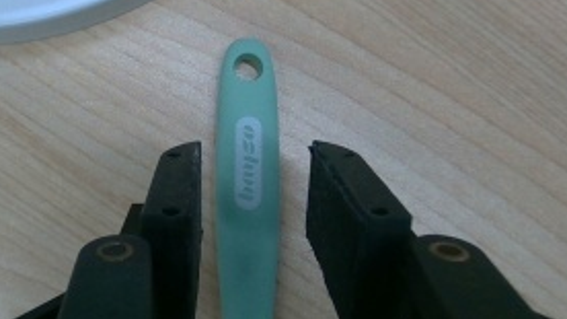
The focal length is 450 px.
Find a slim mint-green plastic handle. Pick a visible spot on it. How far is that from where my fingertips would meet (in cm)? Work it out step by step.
Where the fingertips would meet: at (254, 176), depth: about 11.2 cm
Slim mint-green plastic handle: at (247, 149), depth: about 12.3 cm
Ahead = object depth - fingertip depth = 12.3 - 11.2 = 1.1 cm
Right of the fingertips: about -0.1 cm
Down from the fingertips: about -0.7 cm
Total distance = sqrt(ahead^2 + right^2 + down^2) = sqrt(1.1^2 + (-0.1)^2 + (-0.7)^2) = 1.3 cm
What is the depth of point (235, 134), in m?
0.124
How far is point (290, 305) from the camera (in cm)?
12.7
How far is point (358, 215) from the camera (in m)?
0.074
